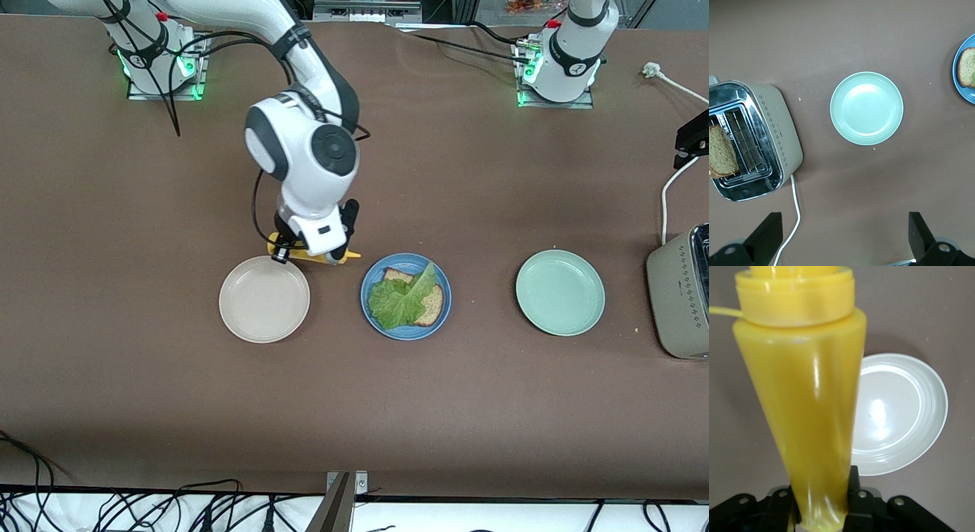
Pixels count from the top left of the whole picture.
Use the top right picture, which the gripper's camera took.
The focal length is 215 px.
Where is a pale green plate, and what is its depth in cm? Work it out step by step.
Location: (866, 108)
Opposite edges: (830, 108), (903, 108)
Apparent size = 903 − 830 = 73 px
Real size ≈ 20.0 cm
Distance from the camera = focal length × real size / apparent size = 215 × 20.0 / 73 = 58.9 cm
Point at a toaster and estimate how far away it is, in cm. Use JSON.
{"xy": [781, 133], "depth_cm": 49.5}
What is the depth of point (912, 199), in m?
0.654
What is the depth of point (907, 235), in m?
0.677
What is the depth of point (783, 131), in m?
0.515
